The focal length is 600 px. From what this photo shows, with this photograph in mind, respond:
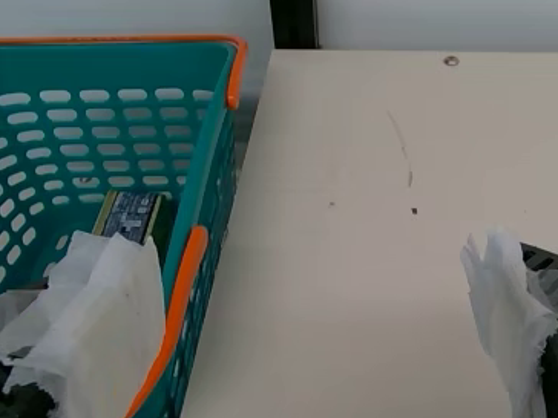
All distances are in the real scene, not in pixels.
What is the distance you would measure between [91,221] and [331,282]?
0.352 m

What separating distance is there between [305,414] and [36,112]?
40.4 centimetres

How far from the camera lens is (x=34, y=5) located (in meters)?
0.667

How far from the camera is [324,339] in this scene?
0.352 m

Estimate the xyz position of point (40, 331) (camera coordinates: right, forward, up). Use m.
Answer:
(-0.038, 0.100, -0.020)

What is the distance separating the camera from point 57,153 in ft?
1.993

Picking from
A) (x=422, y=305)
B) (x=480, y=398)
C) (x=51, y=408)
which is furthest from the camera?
(x=422, y=305)

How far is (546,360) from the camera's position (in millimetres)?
88

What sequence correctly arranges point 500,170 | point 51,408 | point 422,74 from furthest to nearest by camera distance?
point 422,74
point 500,170
point 51,408

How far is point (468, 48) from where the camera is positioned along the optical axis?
60.8 cm

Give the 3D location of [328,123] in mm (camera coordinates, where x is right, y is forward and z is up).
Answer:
(43, 503, 70)

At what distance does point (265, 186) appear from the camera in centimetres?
45.3

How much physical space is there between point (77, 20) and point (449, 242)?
47.6 centimetres

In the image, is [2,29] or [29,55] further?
[2,29]

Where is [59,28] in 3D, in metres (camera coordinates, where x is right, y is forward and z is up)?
(-0.227, 0.679, 0.188)

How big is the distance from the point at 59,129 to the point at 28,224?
98 mm

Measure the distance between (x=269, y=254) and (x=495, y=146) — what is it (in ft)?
0.667

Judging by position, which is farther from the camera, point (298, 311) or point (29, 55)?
point (29, 55)

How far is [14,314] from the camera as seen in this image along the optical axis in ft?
0.342

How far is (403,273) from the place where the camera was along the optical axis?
0.380 m

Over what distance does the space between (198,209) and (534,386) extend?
0.281 metres

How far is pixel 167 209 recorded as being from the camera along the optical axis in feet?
1.965

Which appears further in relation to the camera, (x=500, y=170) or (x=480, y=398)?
(x=500, y=170)
